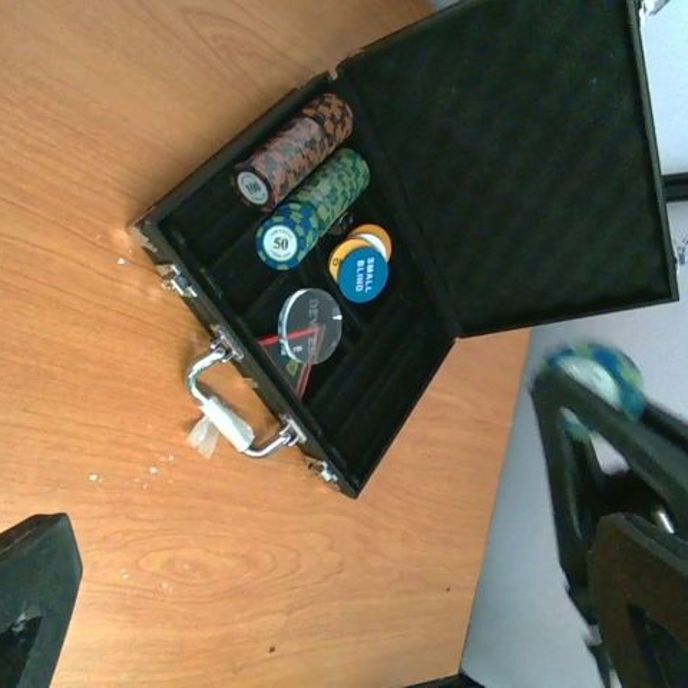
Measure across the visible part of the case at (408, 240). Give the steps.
Physical span ≈ 38.2 cm
Opposite edges: (188, 376), (646, 95)
Span in pixels = √((646 − 188)² + (376 − 95)²) = 537 px
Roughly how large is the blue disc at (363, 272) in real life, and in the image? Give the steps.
Physical span ≈ 4.8 cm
Opposite edges: (363, 247), (363, 301)
Span in pixels = 301 − 247 = 54 px
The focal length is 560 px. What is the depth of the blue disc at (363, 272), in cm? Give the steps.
Distance from the camera = focal length × physical span ÷ span in pixels = 560 × 4.8 ÷ 54 = 49.8 cm
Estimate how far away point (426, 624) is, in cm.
65.2
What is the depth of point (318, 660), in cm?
52.6
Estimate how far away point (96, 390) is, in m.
0.357
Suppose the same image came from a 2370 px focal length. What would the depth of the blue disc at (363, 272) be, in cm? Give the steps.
Distance from the camera = focal length × physical span ÷ span in pixels = 2370 × 4.8 ÷ 54 = 210.7 cm
